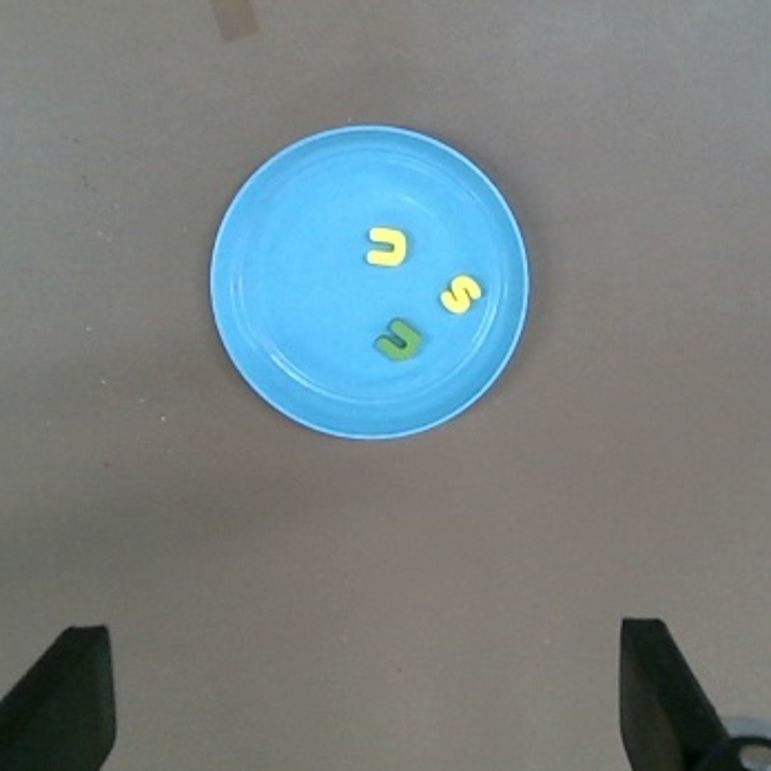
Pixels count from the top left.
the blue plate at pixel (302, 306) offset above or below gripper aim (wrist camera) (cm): up: 3.5
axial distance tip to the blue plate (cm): 39.4
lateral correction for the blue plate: left
